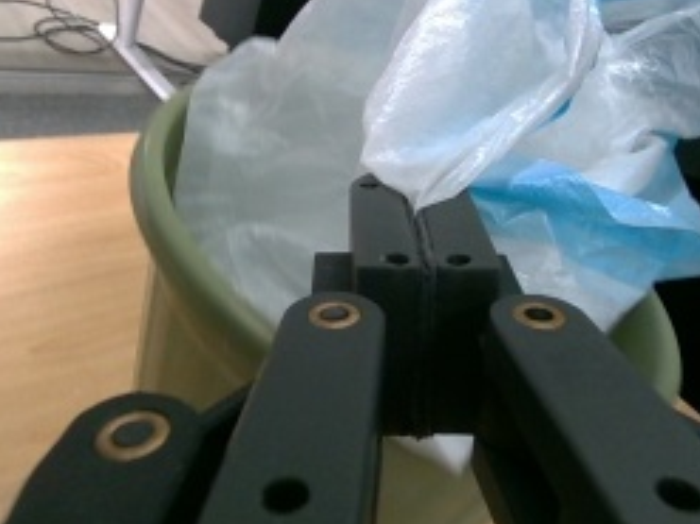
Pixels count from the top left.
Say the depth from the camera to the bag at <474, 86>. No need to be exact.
approx. 125 millimetres
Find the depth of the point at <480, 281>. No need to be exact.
approx. 87 millimetres
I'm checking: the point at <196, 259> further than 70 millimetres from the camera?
yes
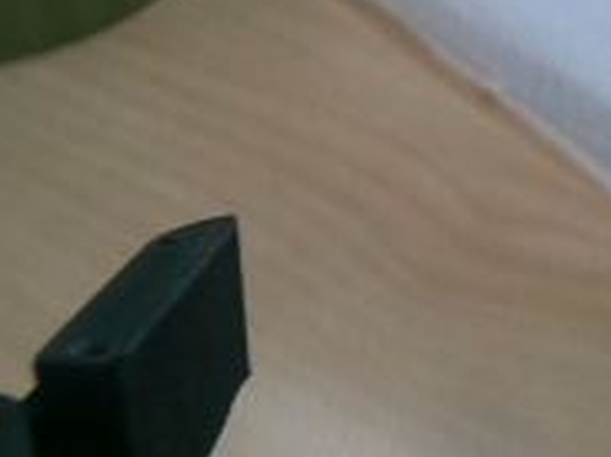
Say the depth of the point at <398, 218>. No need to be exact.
approx. 175 millimetres
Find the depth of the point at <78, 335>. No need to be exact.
approx. 74 millimetres
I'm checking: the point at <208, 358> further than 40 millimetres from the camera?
yes
